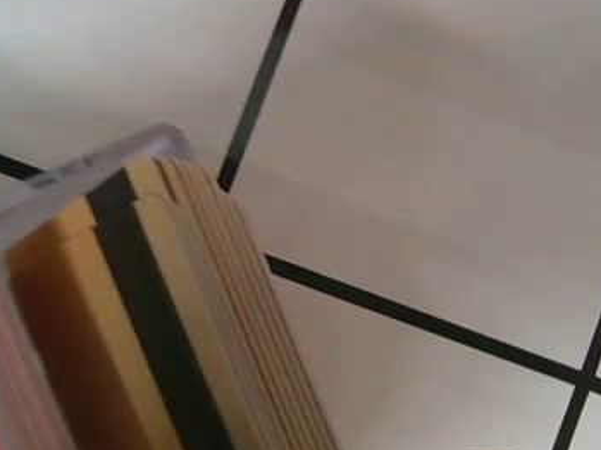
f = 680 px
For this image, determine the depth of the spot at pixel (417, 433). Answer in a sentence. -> The camera sees the spot at pixel (417, 433) at a depth of 162 millimeters.
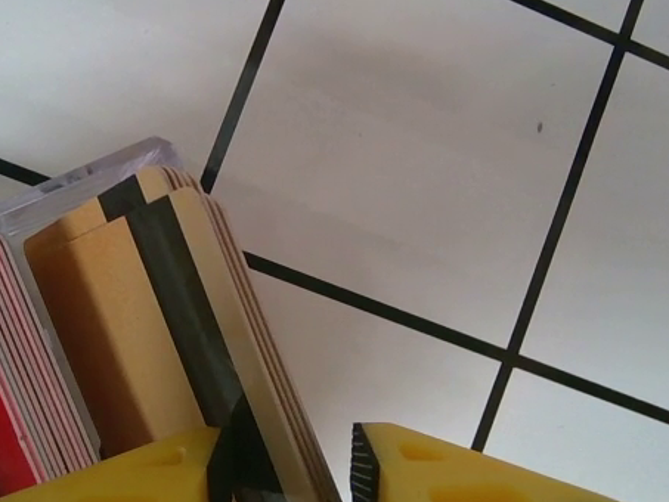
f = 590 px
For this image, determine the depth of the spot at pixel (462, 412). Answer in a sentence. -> The camera sees the spot at pixel (462, 412) at a depth of 174 millimeters.
